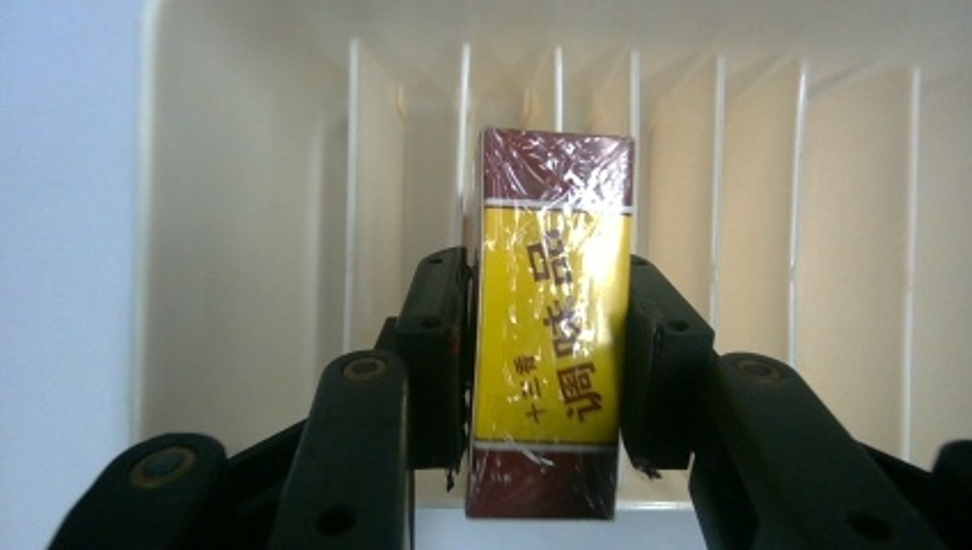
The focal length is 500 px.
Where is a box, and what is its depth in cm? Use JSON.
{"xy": [555, 333], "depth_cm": 7.8}
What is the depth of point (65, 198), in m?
0.20
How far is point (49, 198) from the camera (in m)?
0.20
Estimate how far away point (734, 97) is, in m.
0.17
